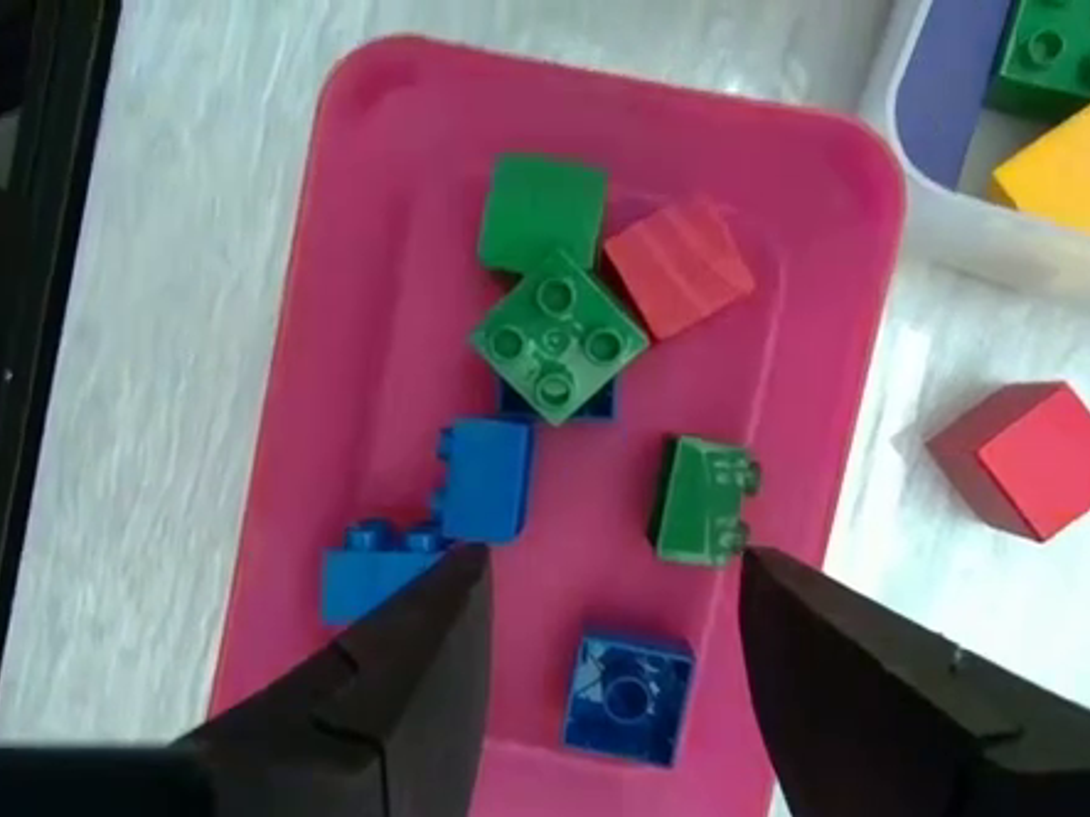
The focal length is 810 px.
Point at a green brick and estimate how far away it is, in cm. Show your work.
Position in the image: (557, 335)
Endpoints: (508, 383), (606, 293)
Span in the image = sqrt((606 - 508)^2 + (383 - 293)^2) = 133 px
True span ≈ 3.2 cm
Depth = focal length * true span / span in the image = 810 * 3.2 / 133 = 19.5 cm
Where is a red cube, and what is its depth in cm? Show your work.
Position in the image: (1032, 463)
Endpoints: (984, 398), (1074, 518)
Span in the image = sqrt((1074 - 984)^2 + (518 - 398)^2) = 150 px
True span ≈ 4.0 cm
Depth = focal length * true span / span in the image = 810 * 4.0 / 150 = 21.6 cm
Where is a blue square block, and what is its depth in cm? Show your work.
Position in the image: (633, 668)
Endpoints: (616, 755), (640, 637)
Span in the image = sqrt((640 - 616)^2 + (755 - 637)^2) = 120 px
True span ≈ 3.6 cm
Depth = focal length * true span / span in the image = 810 * 3.6 / 120 = 24.3 cm
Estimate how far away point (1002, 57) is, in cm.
20.9
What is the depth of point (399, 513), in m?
0.248
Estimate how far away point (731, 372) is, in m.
0.239
